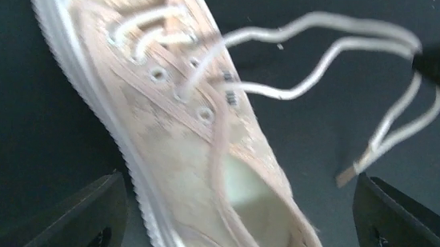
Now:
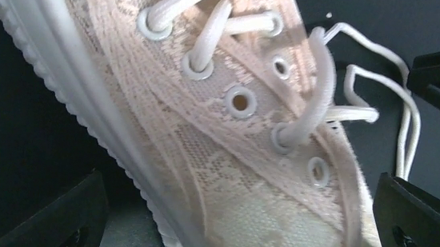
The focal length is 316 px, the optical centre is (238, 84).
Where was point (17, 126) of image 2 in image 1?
[47, 103]
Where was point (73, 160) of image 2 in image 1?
[76, 126]
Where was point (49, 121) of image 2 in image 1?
[65, 102]
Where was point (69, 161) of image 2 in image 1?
[74, 127]
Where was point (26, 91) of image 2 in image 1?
[54, 85]
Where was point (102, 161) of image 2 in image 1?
[94, 129]
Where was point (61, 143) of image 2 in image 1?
[70, 115]
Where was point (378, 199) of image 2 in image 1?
on the gripper
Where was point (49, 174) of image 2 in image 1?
[62, 132]
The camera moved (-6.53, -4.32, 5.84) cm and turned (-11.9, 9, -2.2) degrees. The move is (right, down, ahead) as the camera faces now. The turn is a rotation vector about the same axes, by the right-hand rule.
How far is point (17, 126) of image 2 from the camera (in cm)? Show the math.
Same point in image 1: (47, 103)
Lens distortion: small
Corrected for the turn = (47, 103) rotated by (11.9, -9, 2.2) degrees = (-31, 26)
Shift in y = 26 - 126 = -100 px
Pixels from centre = 26 - 84 = -58 px
Depth = (focal length × move down - pixels from centre × move ahead) / shift = (316 × (-4.32) - (-58) × 5.84) / (-100) = (-1365.12 - (-338.72)) / (-100) = -1026.4 / (-100) = 10.3 cm
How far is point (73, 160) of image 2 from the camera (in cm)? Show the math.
Same point in image 1: (76, 126)
Lens distortion: small
Corrected for the turn = (76, 126) rotated by (11.9, -9, 2.2) degrees = (8, 53)
Shift in y = 53 - 160 = -107 px
Pixels from centre = 53 - 84 = -31 px
Depth = (focal length × move down - pixels from centre × move ahead) / shift = (316 × (-4.32) - (-31) × 5.84) / (-107) = (-1365.12 - (-181.04)) / (-107) = -1184.08 / (-107) = 11.1 cm
